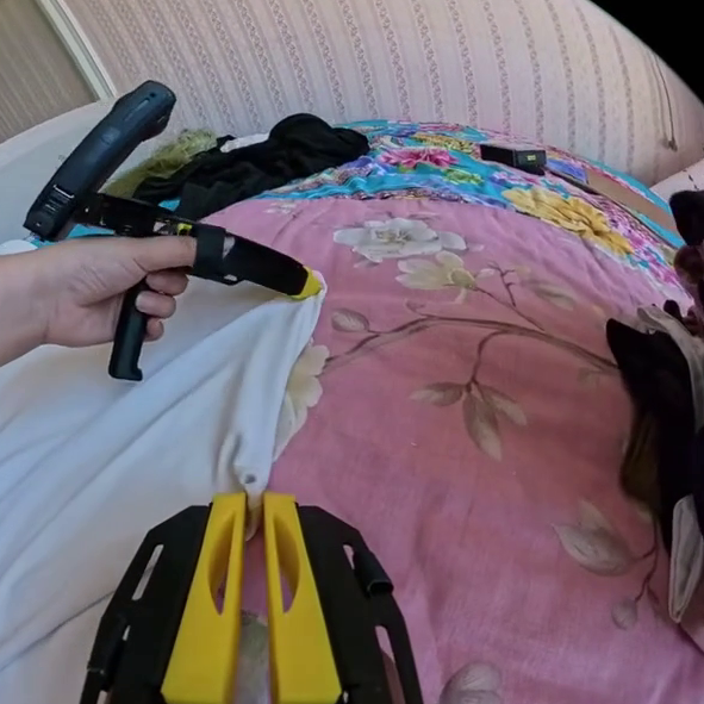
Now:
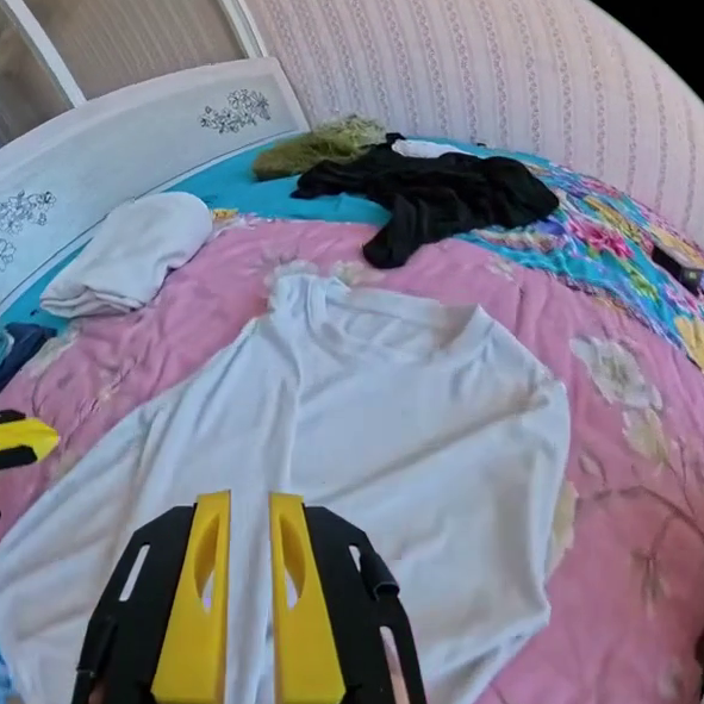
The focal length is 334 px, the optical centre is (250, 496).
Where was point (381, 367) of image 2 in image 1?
hidden
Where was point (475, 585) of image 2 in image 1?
[189, 479]
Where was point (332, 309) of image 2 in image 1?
hidden
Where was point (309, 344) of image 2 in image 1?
hidden
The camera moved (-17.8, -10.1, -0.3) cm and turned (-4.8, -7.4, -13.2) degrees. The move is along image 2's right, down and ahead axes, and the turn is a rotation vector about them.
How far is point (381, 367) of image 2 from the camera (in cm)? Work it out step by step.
Match in image 1: hidden, so can't triangulate
Estimated depth ≈ 32.6 cm
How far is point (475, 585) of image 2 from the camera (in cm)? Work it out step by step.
Match in image 1: (189, 479)
Lens distortion: too large to triangulate
Estimated depth ≈ 21.5 cm
